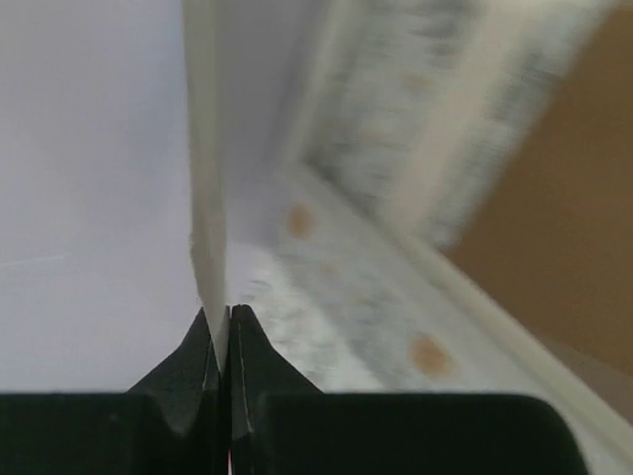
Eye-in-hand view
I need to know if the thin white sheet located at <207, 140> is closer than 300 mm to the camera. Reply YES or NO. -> NO.
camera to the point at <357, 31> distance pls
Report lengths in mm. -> 484 mm.
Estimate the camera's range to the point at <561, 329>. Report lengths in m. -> 0.353 m.
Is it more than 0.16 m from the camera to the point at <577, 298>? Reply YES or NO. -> YES.
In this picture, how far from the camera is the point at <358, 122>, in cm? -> 48.8 cm.
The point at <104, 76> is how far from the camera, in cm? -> 40.4 cm.
